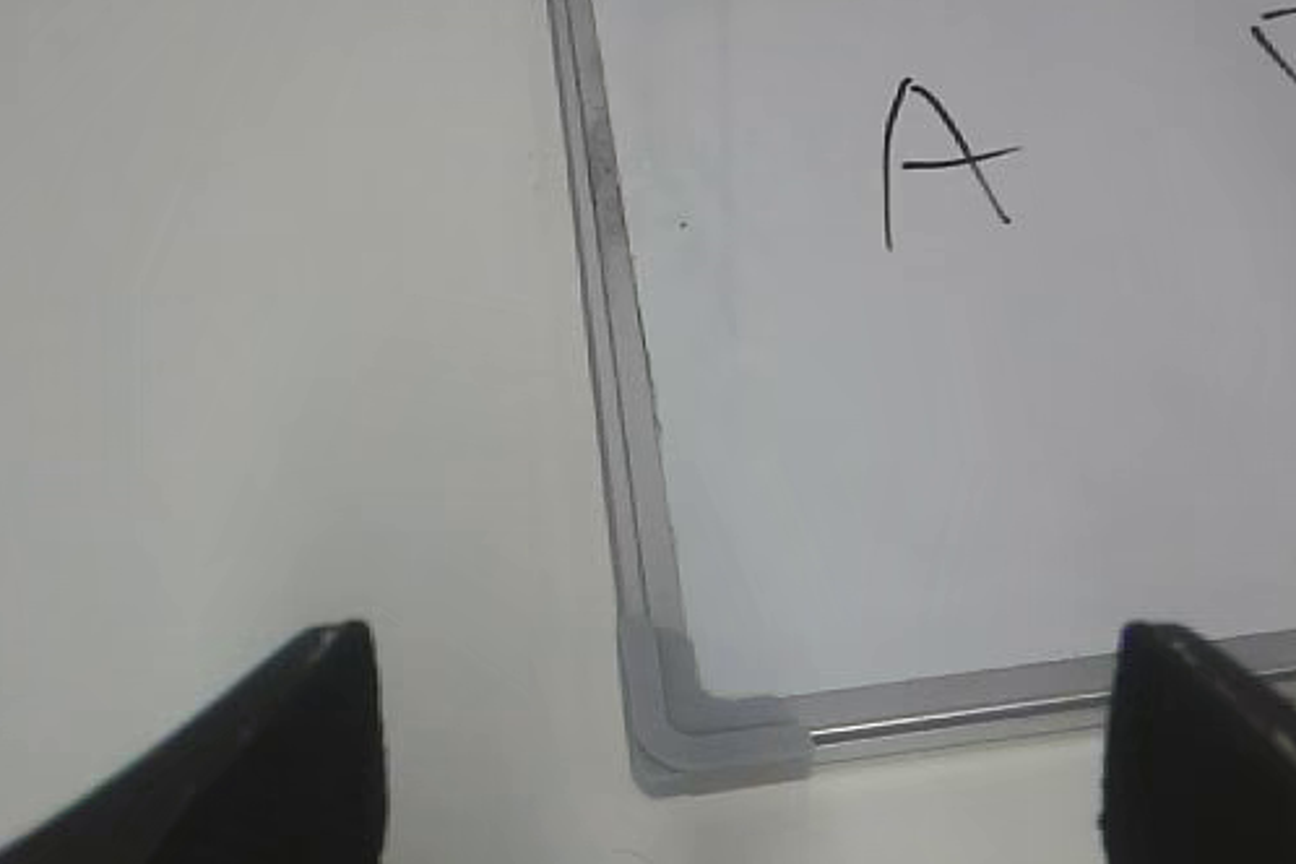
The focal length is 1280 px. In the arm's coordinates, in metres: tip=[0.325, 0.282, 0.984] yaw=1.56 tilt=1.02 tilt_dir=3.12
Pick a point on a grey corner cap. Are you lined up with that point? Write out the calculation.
Grey corner cap: at (698, 742)
Spot straight below the gripper: below the image
Gap right in the image: about 0.002 m
Gap up in the image: about 0.088 m
Image right, in the arm's axes = (cos(yaw), sin(yaw)) = (cos(1.56), sin(1.56)) = (0.011, 1.000)
Image up, in the arm's axes = (-sin(yaw), cos(yaw)) = (-1.000, 0.011)
Move = gap right * image right + gap up * image up = 0.002 * (0.011, 1.000) + 0.088 * (-1.000, 0.011) = (-0.088, 0.003) m
New position = tip + move = (0.325, 0.282) + (-0.088, 0.003) = (0.237, 0.285) m
Distance to move = sqrt((-0.088)^2 + 0.003^2) = 0.088 m
Lined up (within 0.02 m)? 0.088 >= 0.02, so no
